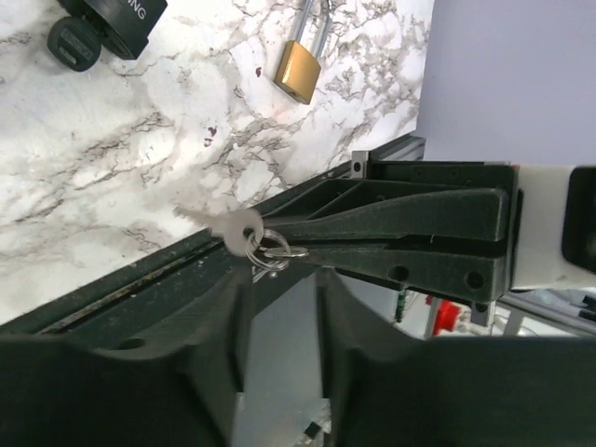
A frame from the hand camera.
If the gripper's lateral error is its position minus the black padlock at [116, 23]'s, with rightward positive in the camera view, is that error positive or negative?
positive

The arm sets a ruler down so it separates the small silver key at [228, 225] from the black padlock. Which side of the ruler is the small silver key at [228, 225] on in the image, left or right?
right

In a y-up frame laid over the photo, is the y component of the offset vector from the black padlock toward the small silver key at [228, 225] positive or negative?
negative

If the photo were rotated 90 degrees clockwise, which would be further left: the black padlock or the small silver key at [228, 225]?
the small silver key

